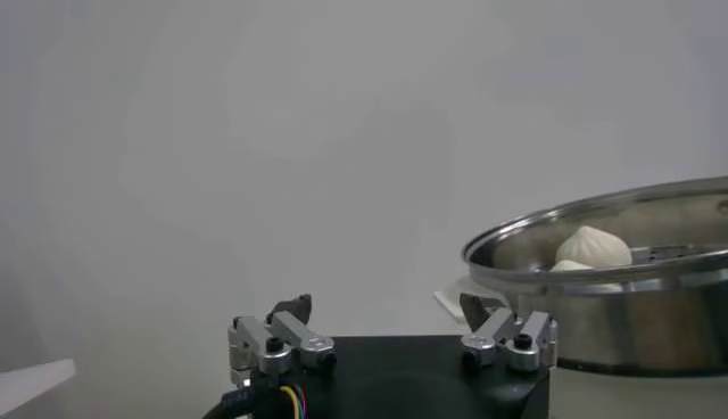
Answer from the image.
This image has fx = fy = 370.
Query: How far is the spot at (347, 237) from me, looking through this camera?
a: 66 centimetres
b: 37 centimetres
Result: a
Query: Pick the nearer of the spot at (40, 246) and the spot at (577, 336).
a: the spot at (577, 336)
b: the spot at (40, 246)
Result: a
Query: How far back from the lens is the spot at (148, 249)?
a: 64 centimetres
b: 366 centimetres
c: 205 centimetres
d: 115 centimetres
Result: a
